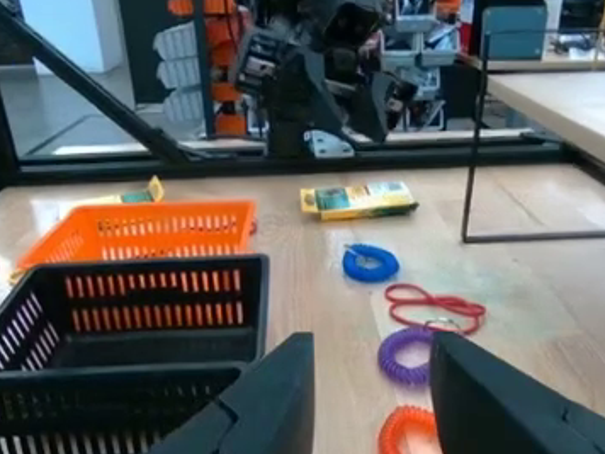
Distance from the fingertips to the purple coil at pixel x=403, y=374: 23.5 cm.
For the tool tip to get to the orange coil at pixel x=410, y=417, move it 4.0 cm to the right, 13.2 cm down and 15.6 cm forward.
The along-axis distance from the fingertips to the orange tray at pixel x=116, y=232 works out to 35.0 cm.
With respect to the gripper tips, the lateral displacement of the orange tray at pixel x=116, y=232 is 18.3 cm to the left.
